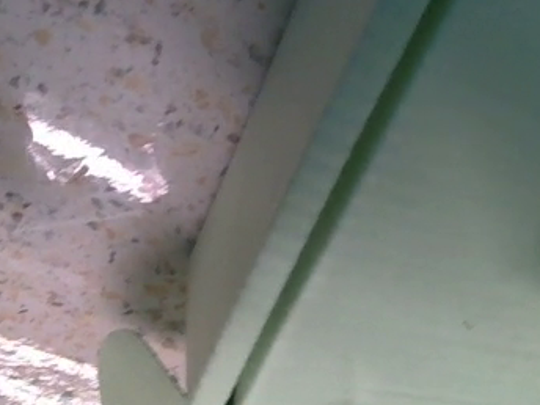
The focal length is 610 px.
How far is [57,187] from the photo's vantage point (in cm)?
12.0

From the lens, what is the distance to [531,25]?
0.084 m

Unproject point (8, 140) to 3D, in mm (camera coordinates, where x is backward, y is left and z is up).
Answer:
(-113, 49, 12)

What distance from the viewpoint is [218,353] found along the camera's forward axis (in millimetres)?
102

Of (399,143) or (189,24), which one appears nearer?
(399,143)

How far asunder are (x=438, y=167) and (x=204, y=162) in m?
0.051

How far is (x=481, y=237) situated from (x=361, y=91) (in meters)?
0.034

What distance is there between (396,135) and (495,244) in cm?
2.8

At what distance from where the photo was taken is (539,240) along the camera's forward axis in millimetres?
102

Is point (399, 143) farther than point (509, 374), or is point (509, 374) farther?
point (509, 374)

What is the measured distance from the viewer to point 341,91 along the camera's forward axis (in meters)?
0.083

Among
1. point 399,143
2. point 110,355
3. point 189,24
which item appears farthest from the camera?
point 110,355

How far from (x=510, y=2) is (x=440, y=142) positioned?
0.021 metres

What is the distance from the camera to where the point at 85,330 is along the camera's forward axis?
142mm

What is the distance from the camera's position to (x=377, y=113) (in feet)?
0.279

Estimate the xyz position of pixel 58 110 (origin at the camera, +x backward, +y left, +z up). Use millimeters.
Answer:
(-112, 39, 17)

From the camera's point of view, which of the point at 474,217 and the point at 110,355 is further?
the point at 110,355

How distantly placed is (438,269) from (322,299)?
20 millimetres

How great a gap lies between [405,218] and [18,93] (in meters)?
0.071

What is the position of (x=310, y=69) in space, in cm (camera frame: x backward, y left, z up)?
(-9.4, -0.6, 2.1)

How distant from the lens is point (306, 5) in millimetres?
104

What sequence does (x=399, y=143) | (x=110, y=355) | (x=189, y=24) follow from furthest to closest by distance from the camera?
(x=110, y=355) → (x=189, y=24) → (x=399, y=143)

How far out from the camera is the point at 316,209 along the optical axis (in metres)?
0.091
